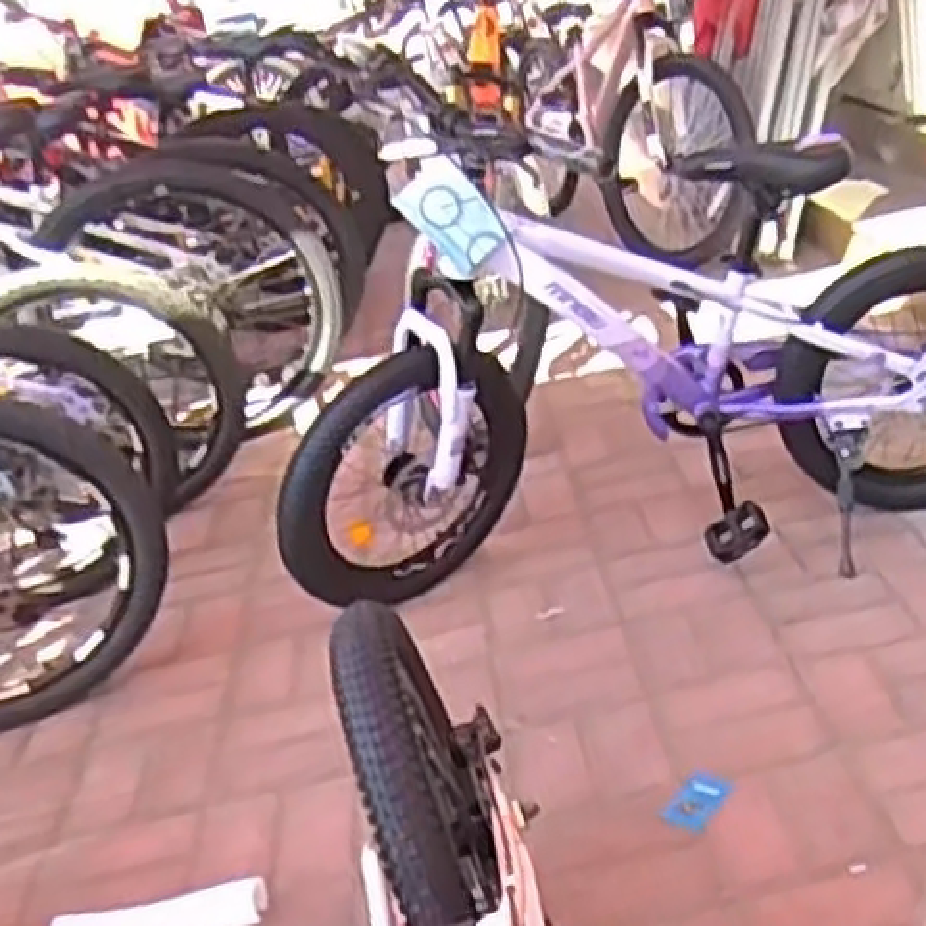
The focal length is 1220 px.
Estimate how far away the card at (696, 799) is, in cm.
147.3
